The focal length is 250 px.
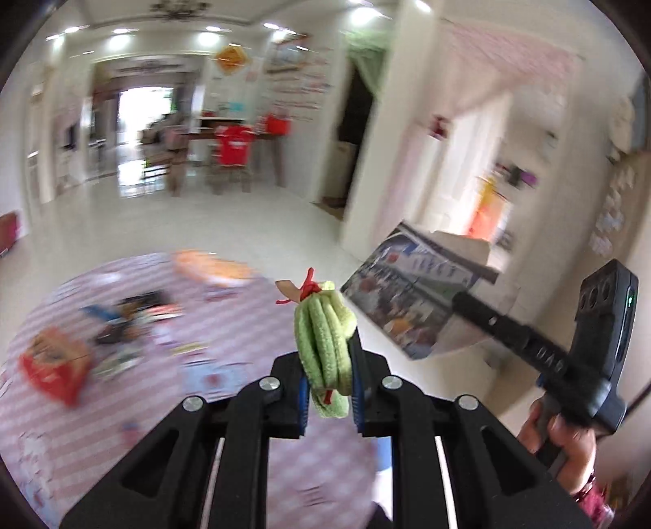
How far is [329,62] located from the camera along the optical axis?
80.13 inches

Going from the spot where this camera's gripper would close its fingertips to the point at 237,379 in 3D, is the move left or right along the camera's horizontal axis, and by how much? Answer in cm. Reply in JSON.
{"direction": "left", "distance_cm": 10.3}

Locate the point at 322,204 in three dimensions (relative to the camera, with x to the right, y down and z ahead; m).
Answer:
(-0.064, -0.783, 2.869)

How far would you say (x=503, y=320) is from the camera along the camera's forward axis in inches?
4.69

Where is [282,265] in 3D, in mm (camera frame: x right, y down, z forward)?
(-311, -39, 1671)

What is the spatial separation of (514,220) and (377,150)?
10.902 feet

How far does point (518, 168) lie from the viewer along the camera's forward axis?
2.968m

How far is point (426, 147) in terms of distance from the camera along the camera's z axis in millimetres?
1388

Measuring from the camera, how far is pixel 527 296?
1.094 m

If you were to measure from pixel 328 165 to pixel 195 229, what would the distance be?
5.397 feet

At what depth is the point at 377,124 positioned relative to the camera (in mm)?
1506

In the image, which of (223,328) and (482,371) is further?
(482,371)

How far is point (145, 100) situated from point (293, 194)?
366.9 cm

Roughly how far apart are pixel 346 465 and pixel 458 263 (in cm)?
21.8

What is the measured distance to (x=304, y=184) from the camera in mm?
2836

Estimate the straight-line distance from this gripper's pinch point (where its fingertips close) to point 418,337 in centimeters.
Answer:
8.4

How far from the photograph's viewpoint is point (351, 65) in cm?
197.2

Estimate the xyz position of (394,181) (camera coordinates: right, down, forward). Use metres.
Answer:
(0.436, -0.600, 1.550)

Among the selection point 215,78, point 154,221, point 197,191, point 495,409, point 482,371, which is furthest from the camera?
point 215,78

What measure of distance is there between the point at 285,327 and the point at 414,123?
1.557m

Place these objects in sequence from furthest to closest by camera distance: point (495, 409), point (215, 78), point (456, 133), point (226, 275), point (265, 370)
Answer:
point (215, 78) > point (456, 133) > point (495, 409) > point (226, 275) > point (265, 370)

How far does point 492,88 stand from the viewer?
88.2cm

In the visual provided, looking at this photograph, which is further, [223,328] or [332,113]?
[332,113]

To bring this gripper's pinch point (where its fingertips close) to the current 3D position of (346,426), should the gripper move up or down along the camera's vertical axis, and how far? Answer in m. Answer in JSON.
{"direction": "down", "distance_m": 0.133}

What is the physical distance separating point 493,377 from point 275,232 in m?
1.948

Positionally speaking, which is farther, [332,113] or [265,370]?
[332,113]

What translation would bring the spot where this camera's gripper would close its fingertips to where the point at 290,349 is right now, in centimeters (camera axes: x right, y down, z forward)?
(-4.8, 6.5, 17.6)
